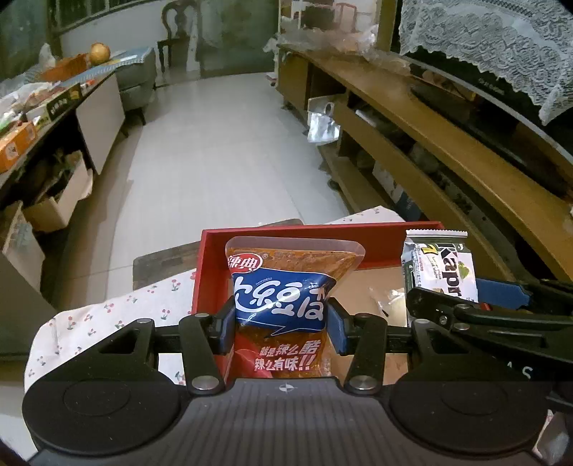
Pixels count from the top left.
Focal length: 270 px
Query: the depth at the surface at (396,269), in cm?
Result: 32.8cm
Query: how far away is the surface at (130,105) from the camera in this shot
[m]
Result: 1.118m
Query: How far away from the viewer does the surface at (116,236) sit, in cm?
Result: 71.5cm
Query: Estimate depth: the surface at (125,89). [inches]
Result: 41.1in
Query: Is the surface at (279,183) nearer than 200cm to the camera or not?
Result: yes
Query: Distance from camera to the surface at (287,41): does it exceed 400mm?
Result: yes
